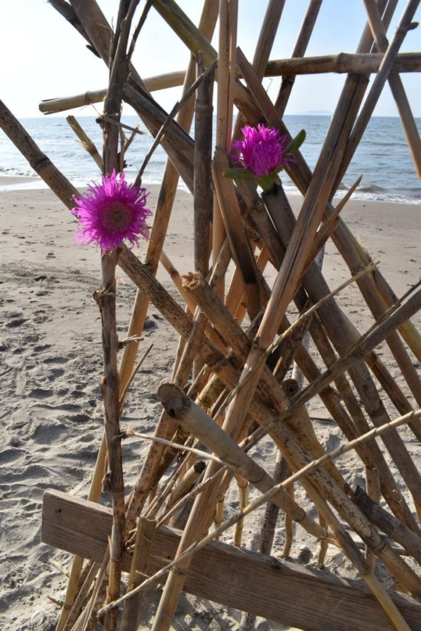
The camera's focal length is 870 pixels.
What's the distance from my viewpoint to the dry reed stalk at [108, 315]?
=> The depth is 944 millimetres.
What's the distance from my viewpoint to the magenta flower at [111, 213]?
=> The depth is 872 millimetres.
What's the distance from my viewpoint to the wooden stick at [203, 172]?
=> The depth is 1018 millimetres.
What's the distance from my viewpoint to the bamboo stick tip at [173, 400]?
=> The depth is 785 millimetres.
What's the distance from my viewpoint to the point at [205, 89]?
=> The depth is 992 millimetres.
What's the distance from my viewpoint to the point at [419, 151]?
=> The depth is 1221 millimetres.
